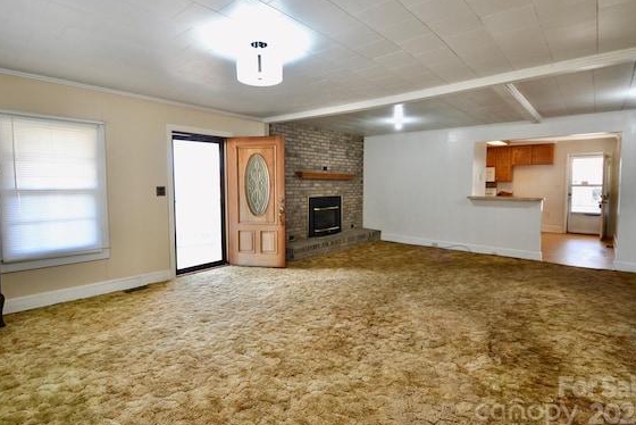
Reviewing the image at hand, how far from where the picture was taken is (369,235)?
23.1 feet

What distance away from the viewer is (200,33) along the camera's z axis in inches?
90.0

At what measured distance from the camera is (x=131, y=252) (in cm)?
398

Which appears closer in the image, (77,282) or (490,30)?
(490,30)

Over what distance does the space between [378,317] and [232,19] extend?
2778 mm

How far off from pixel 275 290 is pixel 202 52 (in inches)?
105

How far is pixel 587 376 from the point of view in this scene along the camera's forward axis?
7.30 feet

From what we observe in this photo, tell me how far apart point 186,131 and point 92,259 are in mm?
1984

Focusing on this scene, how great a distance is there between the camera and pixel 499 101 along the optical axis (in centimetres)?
427

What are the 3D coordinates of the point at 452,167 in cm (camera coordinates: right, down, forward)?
(265, -89, 634)

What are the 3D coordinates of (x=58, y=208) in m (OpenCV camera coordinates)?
(-2.77, -0.05, 3.38)

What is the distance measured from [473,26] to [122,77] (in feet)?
10.8

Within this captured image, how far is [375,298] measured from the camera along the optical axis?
144 inches

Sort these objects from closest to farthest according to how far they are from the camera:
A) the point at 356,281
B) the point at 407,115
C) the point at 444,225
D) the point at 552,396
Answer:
the point at 552,396 → the point at 356,281 → the point at 407,115 → the point at 444,225

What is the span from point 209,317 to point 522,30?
3.53 metres

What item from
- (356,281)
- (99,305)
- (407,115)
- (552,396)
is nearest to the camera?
(552,396)

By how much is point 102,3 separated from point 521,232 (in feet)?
21.1

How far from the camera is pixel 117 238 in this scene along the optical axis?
12.6ft

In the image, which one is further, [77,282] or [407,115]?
[407,115]

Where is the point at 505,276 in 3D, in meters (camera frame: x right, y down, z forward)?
(2.60, 0.88, 4.53)

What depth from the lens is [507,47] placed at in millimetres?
2554

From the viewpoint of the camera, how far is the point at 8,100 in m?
3.03

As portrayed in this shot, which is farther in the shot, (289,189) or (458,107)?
(289,189)
